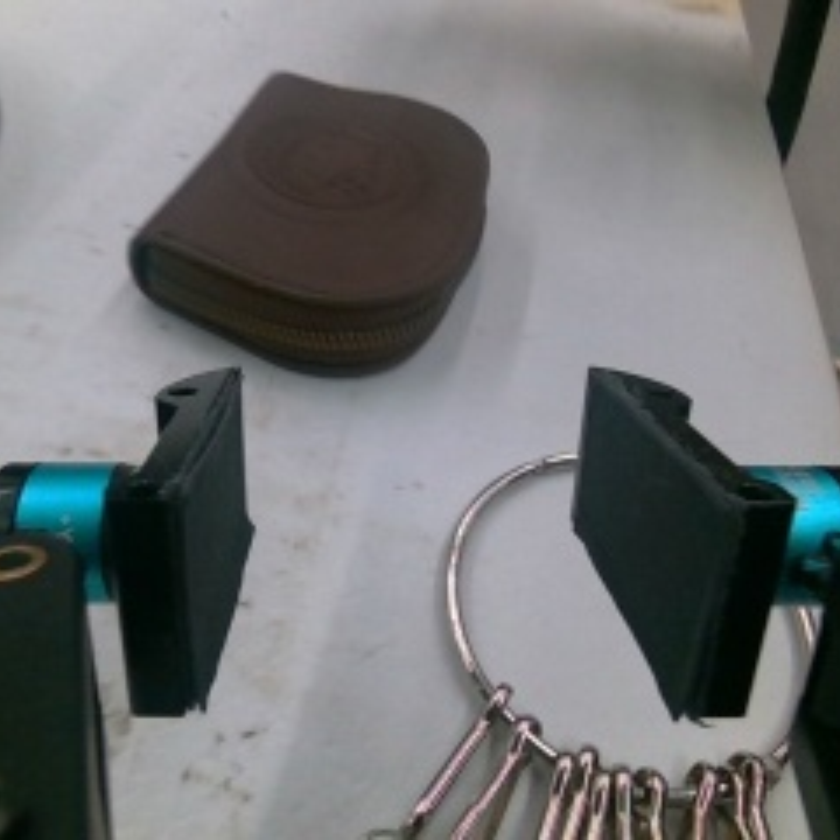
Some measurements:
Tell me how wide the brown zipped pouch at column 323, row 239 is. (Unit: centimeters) I'd say 8.2 centimeters.
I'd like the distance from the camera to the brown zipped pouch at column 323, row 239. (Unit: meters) 0.202 meters.
